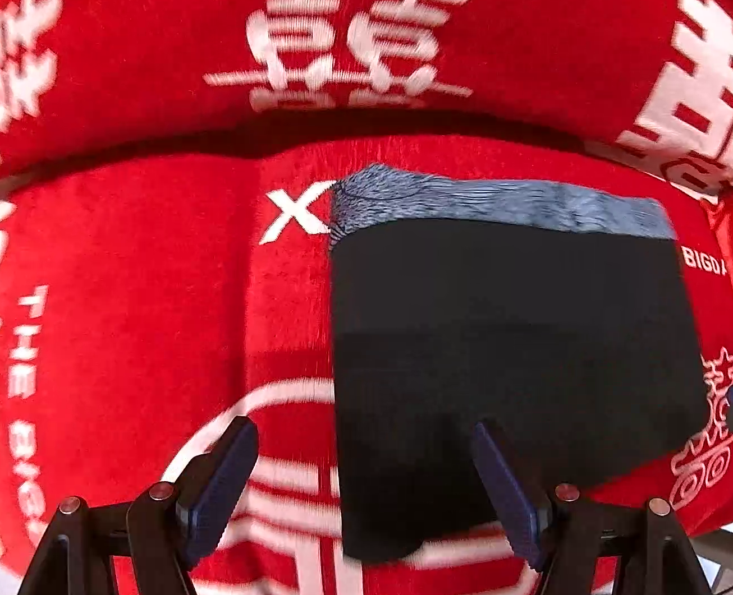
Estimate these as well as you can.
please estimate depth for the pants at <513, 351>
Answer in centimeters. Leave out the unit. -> 16.7
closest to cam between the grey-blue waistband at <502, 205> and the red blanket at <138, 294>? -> grey-blue waistband
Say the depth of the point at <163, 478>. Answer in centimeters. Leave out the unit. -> 19.8
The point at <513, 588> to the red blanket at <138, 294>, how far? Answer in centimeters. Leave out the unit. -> 39.5
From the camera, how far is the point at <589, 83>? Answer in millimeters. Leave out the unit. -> 221
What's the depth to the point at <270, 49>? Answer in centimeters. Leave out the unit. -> 20.1
